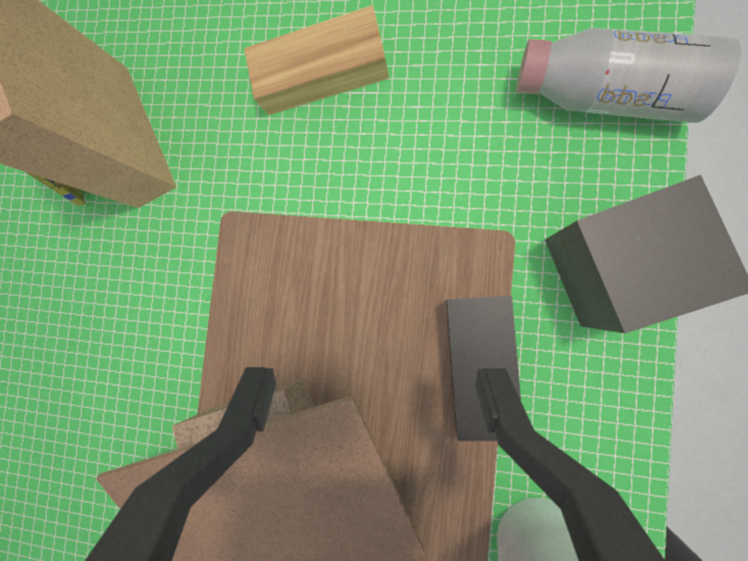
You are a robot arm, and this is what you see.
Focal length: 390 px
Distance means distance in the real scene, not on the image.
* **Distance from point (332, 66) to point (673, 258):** 236 millimetres
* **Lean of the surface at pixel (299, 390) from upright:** 0°
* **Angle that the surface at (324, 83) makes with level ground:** 89°
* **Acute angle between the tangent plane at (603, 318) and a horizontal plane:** 90°
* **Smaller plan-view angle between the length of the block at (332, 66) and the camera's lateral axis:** 12°
